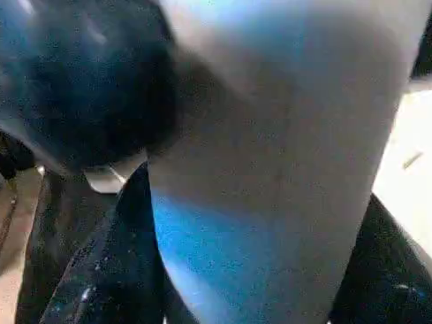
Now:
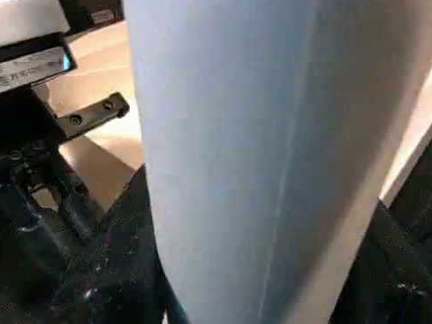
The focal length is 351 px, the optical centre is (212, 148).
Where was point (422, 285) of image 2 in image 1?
on the gripper
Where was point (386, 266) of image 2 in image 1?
on the gripper
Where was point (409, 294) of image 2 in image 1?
on the gripper
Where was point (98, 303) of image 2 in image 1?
on the gripper
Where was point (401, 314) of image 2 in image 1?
on the gripper
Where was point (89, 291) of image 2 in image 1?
on the gripper
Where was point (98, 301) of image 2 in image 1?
on the gripper
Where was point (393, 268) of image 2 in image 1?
on the gripper
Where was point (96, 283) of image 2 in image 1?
on the gripper
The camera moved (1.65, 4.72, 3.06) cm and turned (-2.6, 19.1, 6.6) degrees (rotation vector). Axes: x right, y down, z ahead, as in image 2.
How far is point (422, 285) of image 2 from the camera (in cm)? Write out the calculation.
In image 1: it moves with the camera, so can't triangulate
Depth by eye ≈ 6.2 cm
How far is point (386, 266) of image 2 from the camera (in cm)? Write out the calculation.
In image 1: it moves with the camera, so can't triangulate
Depth by eye ≈ 6.7 cm
